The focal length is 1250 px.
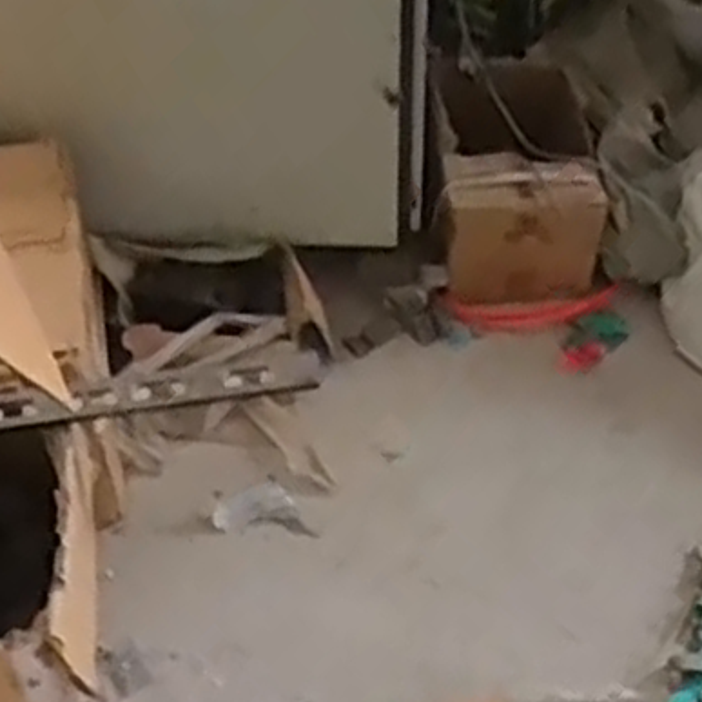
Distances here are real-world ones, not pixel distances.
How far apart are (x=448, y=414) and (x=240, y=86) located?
58.3 cm

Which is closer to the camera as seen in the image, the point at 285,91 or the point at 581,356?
the point at 285,91

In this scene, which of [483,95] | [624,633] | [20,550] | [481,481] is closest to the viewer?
[20,550]

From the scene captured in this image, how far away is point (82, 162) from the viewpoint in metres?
1.876

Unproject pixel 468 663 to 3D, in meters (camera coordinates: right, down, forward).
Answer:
(0.157, 0.415, 1.641)

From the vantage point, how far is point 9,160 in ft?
5.616

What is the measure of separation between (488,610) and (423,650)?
0.339 ft

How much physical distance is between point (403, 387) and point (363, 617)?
413 millimetres

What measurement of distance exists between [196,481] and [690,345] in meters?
0.814

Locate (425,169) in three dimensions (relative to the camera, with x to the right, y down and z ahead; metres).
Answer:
(0.116, -0.278, 1.945)

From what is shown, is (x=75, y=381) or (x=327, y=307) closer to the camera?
(x=75, y=381)

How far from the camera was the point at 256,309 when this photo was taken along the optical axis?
1.979m

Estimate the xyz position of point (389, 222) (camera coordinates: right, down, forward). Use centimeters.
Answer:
(6.0, -19.7, 194.5)

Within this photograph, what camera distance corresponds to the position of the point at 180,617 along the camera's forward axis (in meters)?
1.713

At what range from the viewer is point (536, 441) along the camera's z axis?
6.291ft

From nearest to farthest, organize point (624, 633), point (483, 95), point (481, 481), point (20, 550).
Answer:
point (20, 550) < point (624, 633) < point (481, 481) < point (483, 95)

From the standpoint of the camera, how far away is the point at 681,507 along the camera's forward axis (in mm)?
1804

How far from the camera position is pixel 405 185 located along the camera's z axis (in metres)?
1.914

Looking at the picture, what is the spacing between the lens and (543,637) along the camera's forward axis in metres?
1.626

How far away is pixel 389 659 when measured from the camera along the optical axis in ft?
5.489

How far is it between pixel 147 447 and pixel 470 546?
0.501 metres

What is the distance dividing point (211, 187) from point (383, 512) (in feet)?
1.788
